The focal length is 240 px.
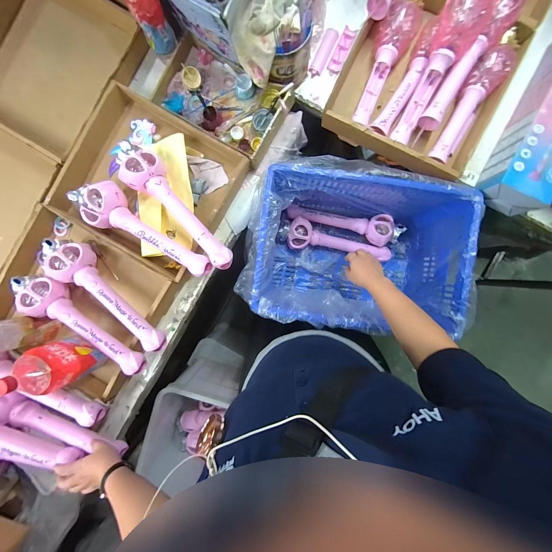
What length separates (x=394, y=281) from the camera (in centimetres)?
83.2

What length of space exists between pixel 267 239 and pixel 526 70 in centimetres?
80.0

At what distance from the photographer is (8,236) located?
63.0cm

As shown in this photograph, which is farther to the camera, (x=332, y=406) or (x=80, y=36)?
(x=80, y=36)

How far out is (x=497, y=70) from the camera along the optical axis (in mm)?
547

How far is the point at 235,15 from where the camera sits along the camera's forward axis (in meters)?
0.47

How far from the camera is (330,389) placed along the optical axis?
274 millimetres

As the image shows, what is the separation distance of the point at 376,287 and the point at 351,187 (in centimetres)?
26.7

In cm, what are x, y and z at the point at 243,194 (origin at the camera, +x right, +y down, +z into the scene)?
(-8.3, -21.0, 62.9)

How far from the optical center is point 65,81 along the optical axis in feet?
2.12

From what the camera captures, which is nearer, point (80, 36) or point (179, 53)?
point (179, 53)

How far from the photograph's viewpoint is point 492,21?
504 mm

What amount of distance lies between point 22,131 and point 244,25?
23.85 inches

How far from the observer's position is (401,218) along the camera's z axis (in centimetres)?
76.0

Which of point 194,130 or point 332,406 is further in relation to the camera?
point 194,130

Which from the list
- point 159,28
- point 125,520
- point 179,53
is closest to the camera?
point 125,520

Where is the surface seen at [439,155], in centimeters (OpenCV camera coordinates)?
(37.5, -27.7, 56.2)

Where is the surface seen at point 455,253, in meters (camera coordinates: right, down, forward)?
(0.448, -0.057, 0.610)

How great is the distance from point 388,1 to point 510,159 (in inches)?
16.88

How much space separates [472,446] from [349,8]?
0.91 meters

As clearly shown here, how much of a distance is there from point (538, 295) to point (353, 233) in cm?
123.0

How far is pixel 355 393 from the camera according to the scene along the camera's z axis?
0.850 feet

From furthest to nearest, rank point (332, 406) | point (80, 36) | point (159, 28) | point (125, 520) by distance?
point (80, 36)
point (159, 28)
point (125, 520)
point (332, 406)
